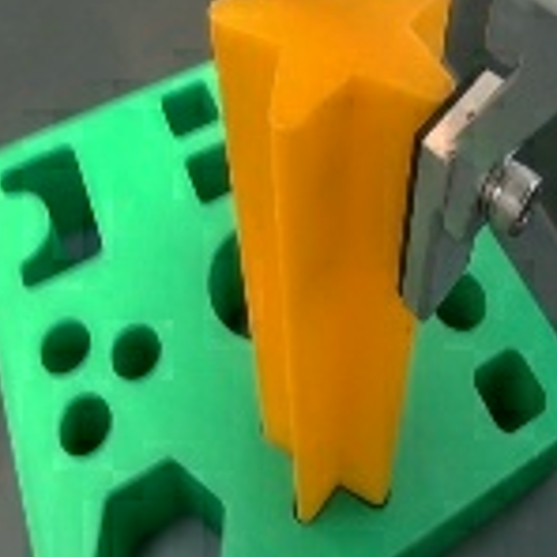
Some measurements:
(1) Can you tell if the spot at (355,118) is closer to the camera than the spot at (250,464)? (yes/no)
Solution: Yes.
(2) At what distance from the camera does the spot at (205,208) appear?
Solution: Close to 29.7 centimetres.
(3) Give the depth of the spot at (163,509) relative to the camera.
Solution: About 26.3 centimetres.
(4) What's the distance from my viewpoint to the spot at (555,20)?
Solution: About 8.5 centimetres from the camera.
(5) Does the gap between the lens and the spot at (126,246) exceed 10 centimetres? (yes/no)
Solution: Yes.
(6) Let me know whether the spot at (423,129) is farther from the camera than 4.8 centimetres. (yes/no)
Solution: Yes.
